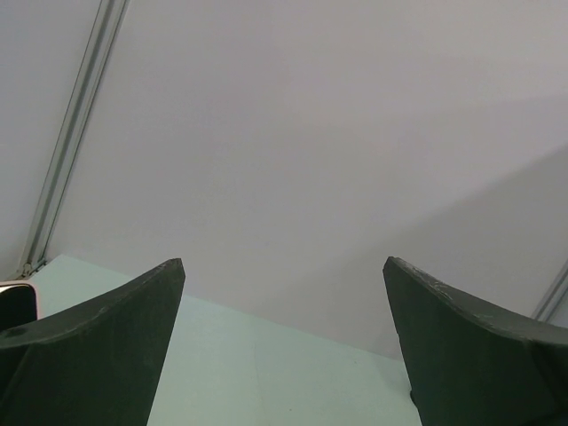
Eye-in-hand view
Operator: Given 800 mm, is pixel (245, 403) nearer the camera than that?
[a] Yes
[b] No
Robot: [a]
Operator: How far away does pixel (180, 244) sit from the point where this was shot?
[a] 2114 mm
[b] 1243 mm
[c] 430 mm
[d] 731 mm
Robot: [d]
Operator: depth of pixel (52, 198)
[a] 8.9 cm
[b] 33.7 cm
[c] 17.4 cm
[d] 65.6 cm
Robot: [d]
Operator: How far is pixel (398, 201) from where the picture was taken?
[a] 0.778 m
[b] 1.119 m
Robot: [a]
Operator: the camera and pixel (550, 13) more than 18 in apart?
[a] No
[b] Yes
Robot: [b]
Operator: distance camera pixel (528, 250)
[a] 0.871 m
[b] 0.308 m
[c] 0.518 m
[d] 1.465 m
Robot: [a]
